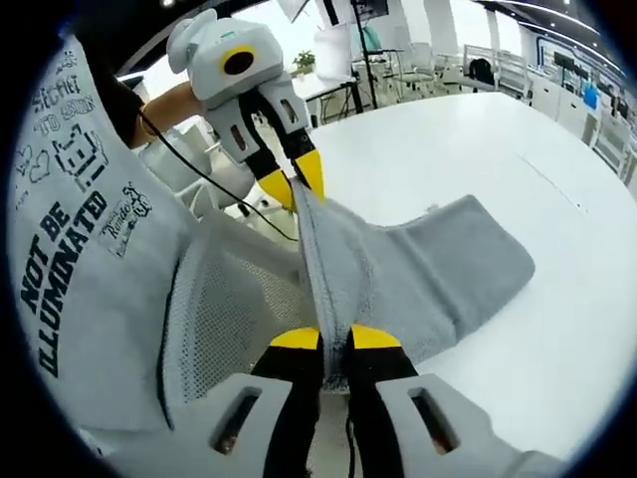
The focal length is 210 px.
Compute the depth of the towel located at (x=418, y=274) in camera coordinates. Tell me briefly. Answer: Looking through the camera, the towel located at (x=418, y=274) is about 250 mm away.
Camera-to-point (x=437, y=69) range? Tell me briefly. Answer: Point (x=437, y=69) lies at roughly 2300 mm from the camera.
What distance separates point (x=399, y=190) from the camera? Tell me briefly. Answer: Point (x=399, y=190) sits 375 mm from the camera.
Are the camera and point (x=341, y=321) separated by more than 50 mm? Answer: Yes
In the actual world, point (x=399, y=190) is how far from the towel located at (x=418, y=274)? Tell me briefly. Answer: The Euclidean distance from point (x=399, y=190) to the towel located at (x=418, y=274) measures 182 mm.
